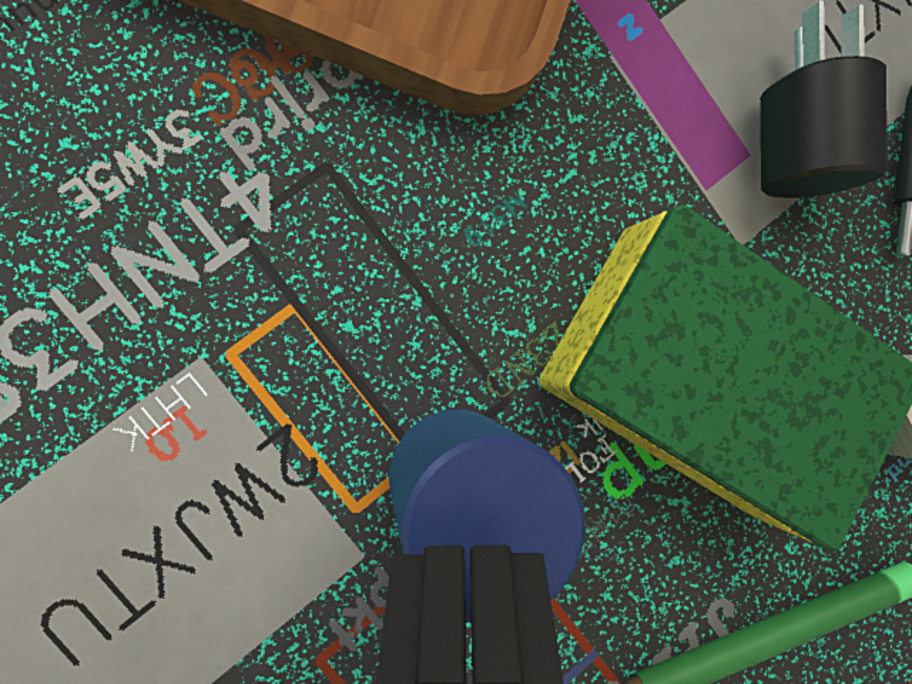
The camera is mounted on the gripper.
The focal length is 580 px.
| closest to claw, the spot at (244, 231) or the sponge | The sponge |
| Hand cam up/down from the gripper's centerline for the plug near (825, 114) | Up |
| required lateral move for the pen | Right |
| the spot at (294, 556) side relative to gripper (left/right) | Left |
| alignment offset from the gripper's centerline to the cylinder | 0.4cm to the right, 0.6cm up |
| offset from gripper axis to the spot at (389, 322) | 2.2cm to the left, 1.4cm up |
